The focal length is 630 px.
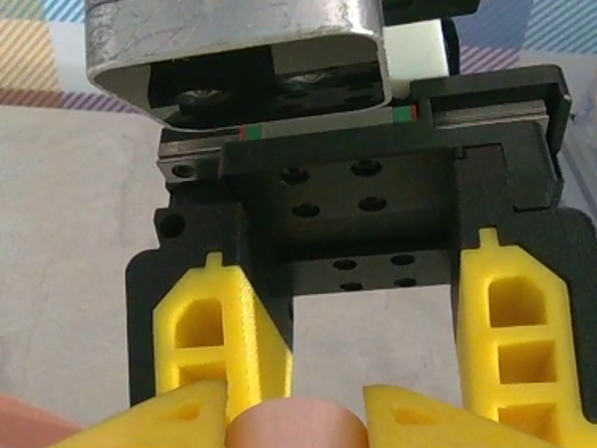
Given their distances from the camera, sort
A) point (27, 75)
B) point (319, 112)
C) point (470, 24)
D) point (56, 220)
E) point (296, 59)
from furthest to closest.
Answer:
1. point (27, 75)
2. point (470, 24)
3. point (56, 220)
4. point (319, 112)
5. point (296, 59)

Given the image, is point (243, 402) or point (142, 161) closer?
point (243, 402)

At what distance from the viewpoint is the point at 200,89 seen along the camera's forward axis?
9.5 centimetres

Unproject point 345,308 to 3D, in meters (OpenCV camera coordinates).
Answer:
(0.035, 0.063, 0.475)

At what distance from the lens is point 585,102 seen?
708 millimetres

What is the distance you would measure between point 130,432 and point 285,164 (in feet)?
0.236

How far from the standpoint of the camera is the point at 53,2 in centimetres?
67.1

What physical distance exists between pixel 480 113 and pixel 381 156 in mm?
26

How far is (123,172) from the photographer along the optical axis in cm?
59.4

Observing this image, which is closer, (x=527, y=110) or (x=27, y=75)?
(x=527, y=110)

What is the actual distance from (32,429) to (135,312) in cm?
27.0

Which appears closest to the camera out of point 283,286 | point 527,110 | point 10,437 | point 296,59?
point 296,59

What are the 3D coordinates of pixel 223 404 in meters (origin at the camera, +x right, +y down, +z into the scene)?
(-0.010, 0.024, 0.084)

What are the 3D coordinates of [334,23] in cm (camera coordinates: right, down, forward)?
(0.4, -2.5, 7.7)

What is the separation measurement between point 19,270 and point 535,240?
0.454m

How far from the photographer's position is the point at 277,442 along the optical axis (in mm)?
83

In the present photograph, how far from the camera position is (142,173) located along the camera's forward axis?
0.595 m

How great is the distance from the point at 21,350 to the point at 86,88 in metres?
0.399

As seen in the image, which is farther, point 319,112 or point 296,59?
point 319,112

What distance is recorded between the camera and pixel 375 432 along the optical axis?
7.6 cm

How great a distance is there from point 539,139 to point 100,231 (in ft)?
1.497

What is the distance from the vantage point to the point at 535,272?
0.395ft

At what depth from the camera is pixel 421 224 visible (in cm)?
15.9
